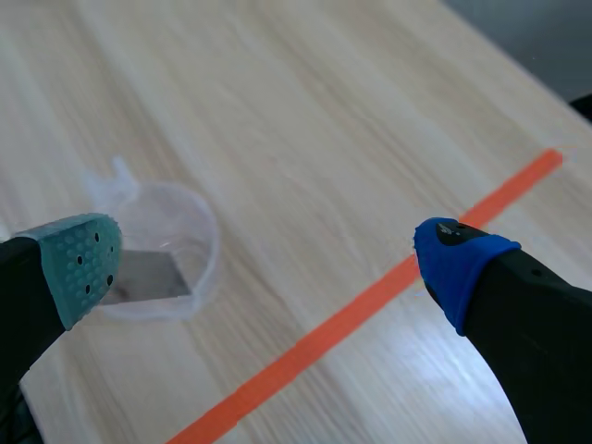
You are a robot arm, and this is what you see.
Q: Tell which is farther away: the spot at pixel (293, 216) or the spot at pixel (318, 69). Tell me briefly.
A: The spot at pixel (318, 69).
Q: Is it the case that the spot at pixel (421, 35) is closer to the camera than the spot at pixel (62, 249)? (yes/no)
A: no
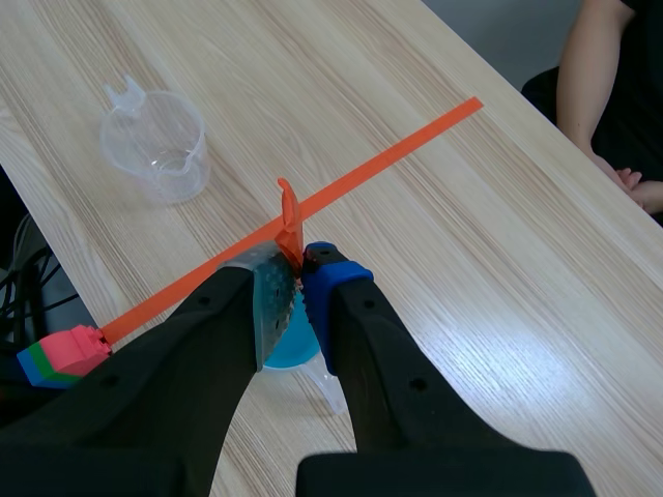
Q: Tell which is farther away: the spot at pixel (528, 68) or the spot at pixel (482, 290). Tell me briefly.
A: The spot at pixel (528, 68).
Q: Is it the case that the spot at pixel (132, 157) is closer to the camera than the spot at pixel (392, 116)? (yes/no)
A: yes
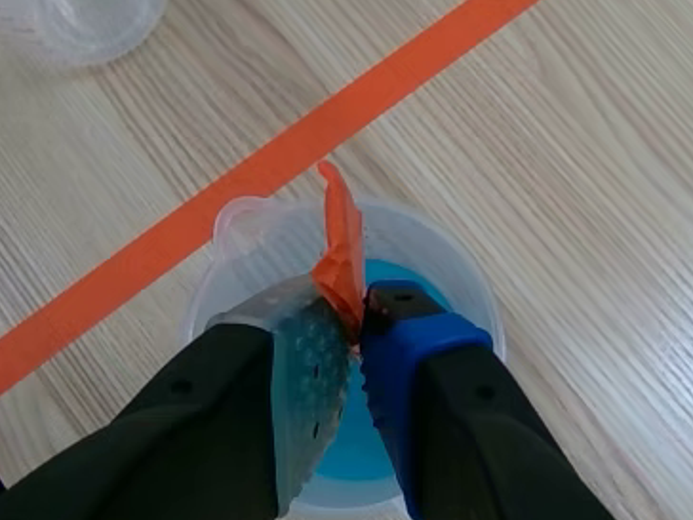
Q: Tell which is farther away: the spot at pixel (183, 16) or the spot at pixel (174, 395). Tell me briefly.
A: The spot at pixel (183, 16).
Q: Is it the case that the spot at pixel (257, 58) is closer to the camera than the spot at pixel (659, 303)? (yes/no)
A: no
